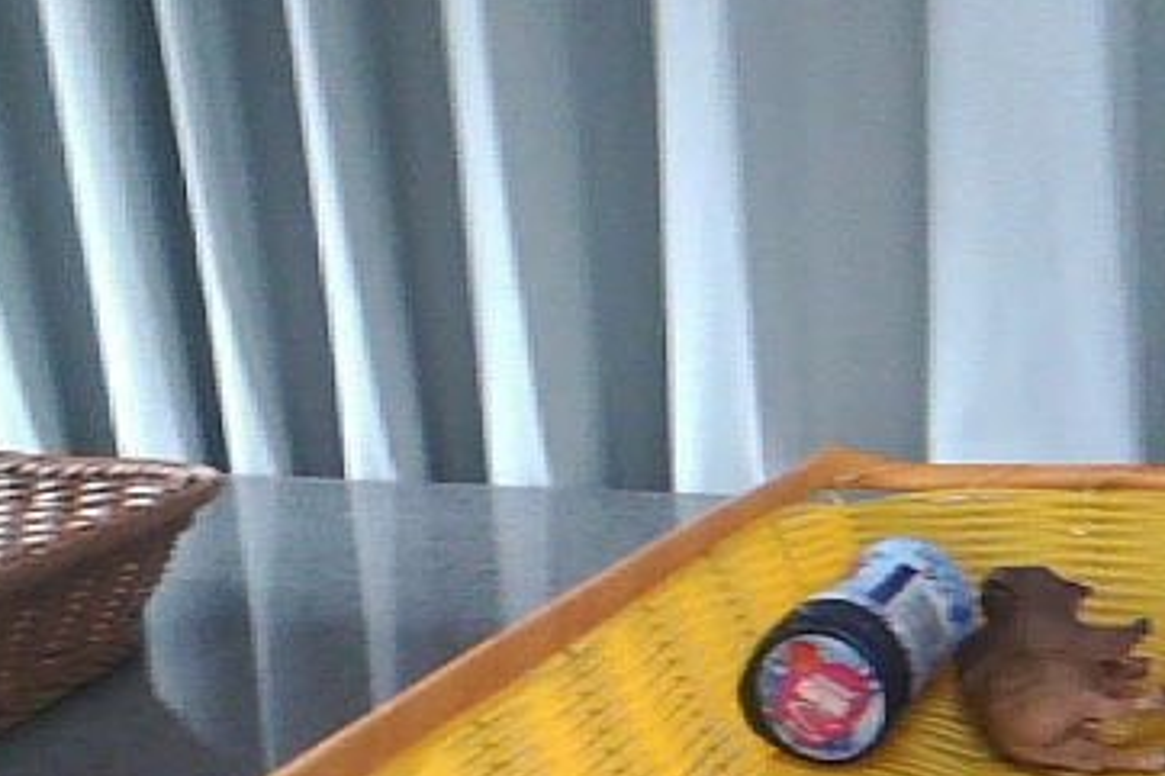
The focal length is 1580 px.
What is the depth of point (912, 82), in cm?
75.2
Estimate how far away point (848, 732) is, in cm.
46.6
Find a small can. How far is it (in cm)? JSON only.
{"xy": [831, 674], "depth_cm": 46.3}
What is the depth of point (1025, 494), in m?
0.570
